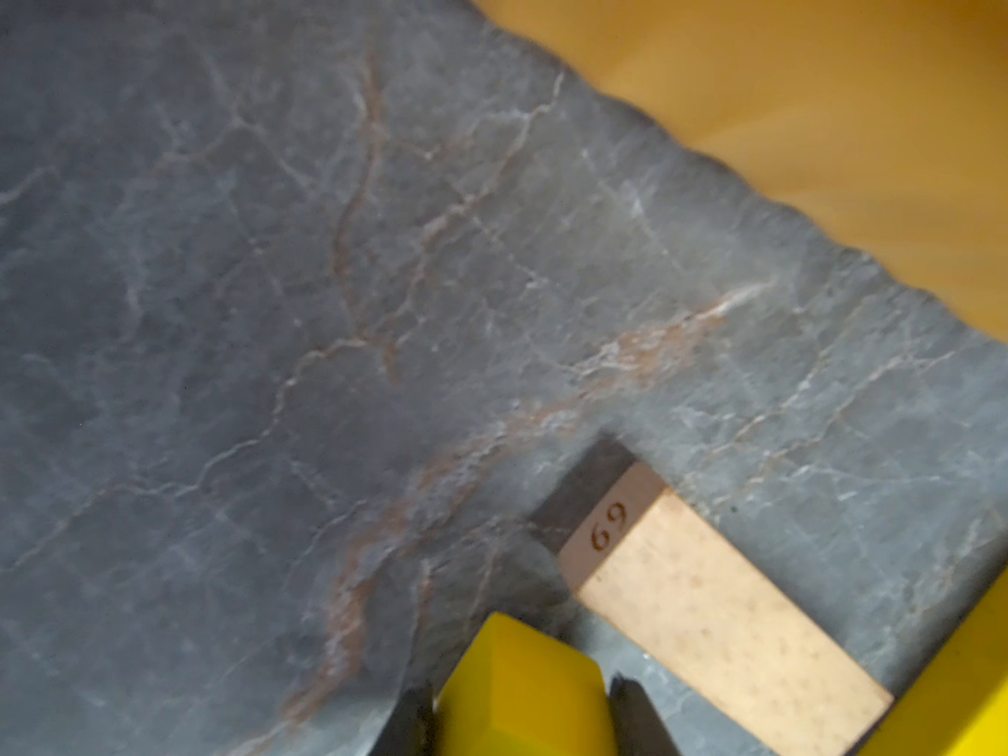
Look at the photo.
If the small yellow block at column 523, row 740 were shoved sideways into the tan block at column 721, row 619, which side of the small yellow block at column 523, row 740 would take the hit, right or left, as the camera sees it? Right
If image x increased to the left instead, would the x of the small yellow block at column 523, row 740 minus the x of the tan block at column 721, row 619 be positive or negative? Positive
